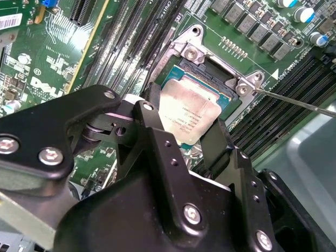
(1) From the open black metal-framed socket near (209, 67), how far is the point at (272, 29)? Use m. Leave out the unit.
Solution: 0.05
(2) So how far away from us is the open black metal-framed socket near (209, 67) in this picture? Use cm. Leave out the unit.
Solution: 15
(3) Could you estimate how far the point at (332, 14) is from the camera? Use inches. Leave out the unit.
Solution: 5
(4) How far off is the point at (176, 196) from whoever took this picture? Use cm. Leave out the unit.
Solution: 6
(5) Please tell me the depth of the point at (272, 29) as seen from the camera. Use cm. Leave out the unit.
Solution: 14
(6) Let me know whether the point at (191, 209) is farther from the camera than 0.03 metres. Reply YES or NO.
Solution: YES
